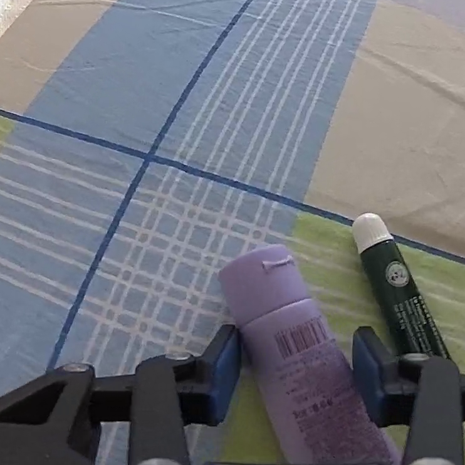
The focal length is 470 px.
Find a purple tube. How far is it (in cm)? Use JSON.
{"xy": [300, 357], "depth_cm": 14.3}
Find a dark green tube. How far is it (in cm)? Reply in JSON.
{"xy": [403, 291], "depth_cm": 18.2}
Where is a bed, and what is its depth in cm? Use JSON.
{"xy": [432, 75], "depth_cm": 25.6}
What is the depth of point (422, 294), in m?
0.194
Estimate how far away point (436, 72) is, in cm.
25.8
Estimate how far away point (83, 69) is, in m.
0.222
